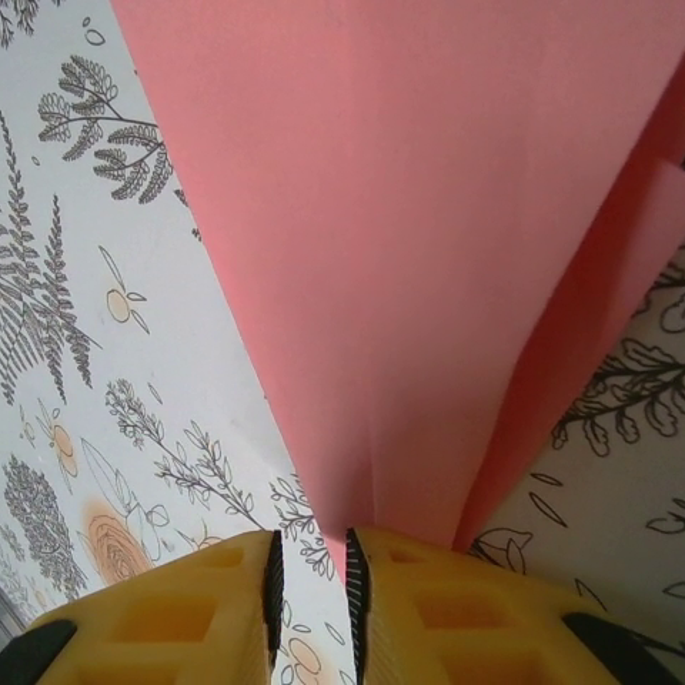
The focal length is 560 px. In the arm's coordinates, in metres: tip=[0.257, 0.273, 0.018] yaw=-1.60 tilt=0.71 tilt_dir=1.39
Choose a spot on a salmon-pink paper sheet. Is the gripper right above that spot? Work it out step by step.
Salmon-pink paper sheet: at (398, 167)
Where the gripper would land: (336, 537)
Gap right in the picture ~ 0.010 m
Gap up in the picture ~ 0.061 m
Picture right, in the arm's axes = (cos(yaw), sin(yaw)) = (cos(-1.60), sin(-1.60)) = (-0.029, -1.000)
Picture up, in the arm's axes = (-sin(yaw), cos(yaw)) = (1.000, -0.029)
Move = gap right * picture right + gap up * picture up = 0.010 * (-0.029, -1.000) + 0.061 * (1.000, -0.029) = (0.061, -0.012) m
New position = tip + move = (0.257, 0.273) + (0.061, -0.012) = (0.318, 0.261) m
Length of the move = sqrt(0.061**2 + (-0.012)**2) = 0.062 m
Lined up (within 0.02 m)? 0.062 >= 0.02, so no
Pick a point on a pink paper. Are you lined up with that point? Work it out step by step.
Pink paper: at (655, 200)
Where the gripper would land: (336, 537)
Gap right in the picture ~ 0.039 m
Gap up in the picture ~ 0.059 m
Picture right, in the arm's axes = (cos(yaw), sin(yaw)) = (cos(-1.60), sin(-1.60)) = (-0.029, -1.000)
Picture up, in the arm's axes = (-sin(yaw), cos(yaw)) = (1.000, -0.029)
Move = gap right * picture right + gap up * picture up = 0.039 * (-0.029, -1.000) + 0.059 * (1.000, -0.029) = (0.058, -0.041) m
New position = tip + move = (0.257, 0.273) + (0.058, -0.041) = (0.315, 0.232) m
Length of the move = sqrt(0.058**2 + (-0.041)**2) = 0.071 m
Lined up (within 0.02 m)? 0.071 >= 0.02, so no
